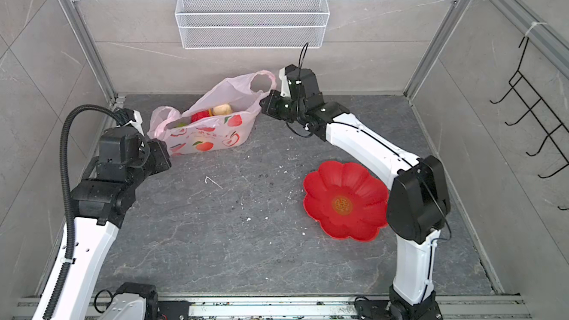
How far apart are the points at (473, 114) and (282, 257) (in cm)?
71.4
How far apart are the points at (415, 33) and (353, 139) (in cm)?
67.2
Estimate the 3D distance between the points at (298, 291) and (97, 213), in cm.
56.3
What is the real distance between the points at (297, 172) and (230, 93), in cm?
33.2
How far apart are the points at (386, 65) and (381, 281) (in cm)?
74.2
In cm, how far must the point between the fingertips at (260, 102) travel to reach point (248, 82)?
8.1
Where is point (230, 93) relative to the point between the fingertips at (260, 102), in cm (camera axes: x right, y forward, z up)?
-8.9, 6.9, 3.1
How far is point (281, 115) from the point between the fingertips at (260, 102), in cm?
12.3
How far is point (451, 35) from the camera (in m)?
1.04
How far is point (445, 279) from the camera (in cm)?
81.1
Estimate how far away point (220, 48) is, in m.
1.10
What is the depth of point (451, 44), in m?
1.05
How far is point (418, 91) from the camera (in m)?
1.24
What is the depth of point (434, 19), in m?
1.02
